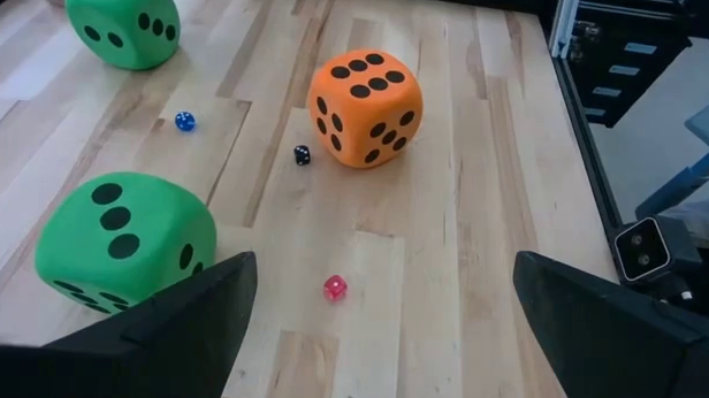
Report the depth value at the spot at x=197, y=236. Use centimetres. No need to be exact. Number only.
25

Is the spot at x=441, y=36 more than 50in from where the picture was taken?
No.

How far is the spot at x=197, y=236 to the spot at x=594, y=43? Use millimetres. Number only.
649

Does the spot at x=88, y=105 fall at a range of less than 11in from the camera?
No.

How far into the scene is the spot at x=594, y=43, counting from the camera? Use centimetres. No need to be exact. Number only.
58

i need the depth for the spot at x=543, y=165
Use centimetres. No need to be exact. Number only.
39

